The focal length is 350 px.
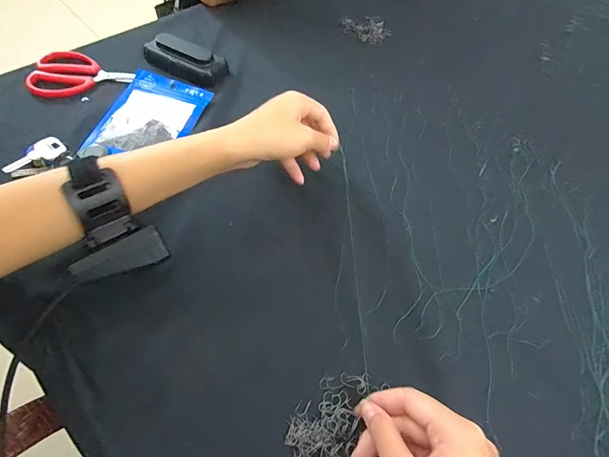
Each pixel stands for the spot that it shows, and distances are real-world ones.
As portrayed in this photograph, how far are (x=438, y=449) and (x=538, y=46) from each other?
0.629 m

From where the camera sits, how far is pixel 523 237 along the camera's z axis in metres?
0.361

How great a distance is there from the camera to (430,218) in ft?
1.203

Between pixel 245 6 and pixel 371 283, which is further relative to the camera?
pixel 245 6

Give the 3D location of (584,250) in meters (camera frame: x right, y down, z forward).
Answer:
(0.284, 0.022, 0.367)

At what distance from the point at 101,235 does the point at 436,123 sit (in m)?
0.392

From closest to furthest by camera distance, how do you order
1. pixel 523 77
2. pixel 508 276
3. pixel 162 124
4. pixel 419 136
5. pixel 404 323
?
1. pixel 404 323
2. pixel 508 276
3. pixel 162 124
4. pixel 419 136
5. pixel 523 77

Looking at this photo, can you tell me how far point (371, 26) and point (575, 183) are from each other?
14.19 inches

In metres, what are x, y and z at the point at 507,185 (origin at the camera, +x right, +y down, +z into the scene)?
(0.226, -0.049, 0.398)

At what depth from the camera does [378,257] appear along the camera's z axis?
326 mm

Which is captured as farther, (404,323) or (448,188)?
(448,188)

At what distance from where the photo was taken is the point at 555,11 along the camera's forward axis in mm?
640

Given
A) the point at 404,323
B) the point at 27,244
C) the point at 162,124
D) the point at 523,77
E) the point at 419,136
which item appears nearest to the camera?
the point at 27,244

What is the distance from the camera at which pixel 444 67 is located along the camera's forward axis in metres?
0.512

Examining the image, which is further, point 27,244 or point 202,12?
point 202,12

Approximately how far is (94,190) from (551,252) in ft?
1.354

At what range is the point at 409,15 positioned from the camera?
1.896 ft

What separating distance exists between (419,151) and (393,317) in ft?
0.690

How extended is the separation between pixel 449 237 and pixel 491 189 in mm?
88

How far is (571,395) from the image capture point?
283 mm

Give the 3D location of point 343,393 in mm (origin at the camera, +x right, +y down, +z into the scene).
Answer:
(29, 124, 263)

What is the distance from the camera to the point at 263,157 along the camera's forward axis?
289mm

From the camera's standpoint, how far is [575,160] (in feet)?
1.395
